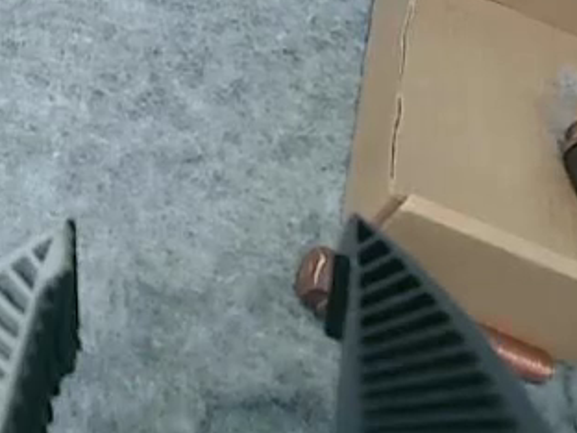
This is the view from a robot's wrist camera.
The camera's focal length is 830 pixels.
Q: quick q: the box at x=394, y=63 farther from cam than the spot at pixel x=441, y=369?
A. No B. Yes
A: B. Yes
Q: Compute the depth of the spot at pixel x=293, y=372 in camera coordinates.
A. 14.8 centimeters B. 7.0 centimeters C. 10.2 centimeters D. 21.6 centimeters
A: D. 21.6 centimeters
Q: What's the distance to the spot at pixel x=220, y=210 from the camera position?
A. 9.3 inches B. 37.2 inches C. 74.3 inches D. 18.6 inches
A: A. 9.3 inches
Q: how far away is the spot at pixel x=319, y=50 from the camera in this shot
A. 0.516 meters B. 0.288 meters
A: B. 0.288 meters
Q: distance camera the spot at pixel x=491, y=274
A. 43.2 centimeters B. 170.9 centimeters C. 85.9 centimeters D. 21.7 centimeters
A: D. 21.7 centimeters
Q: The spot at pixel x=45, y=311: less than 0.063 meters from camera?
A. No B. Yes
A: A. No
